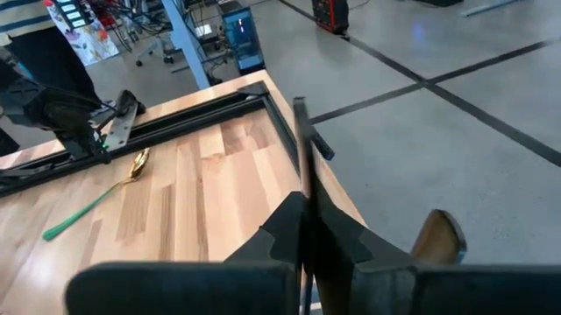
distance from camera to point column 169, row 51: 319cm
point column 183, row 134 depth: 57cm
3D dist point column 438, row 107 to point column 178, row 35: 167cm
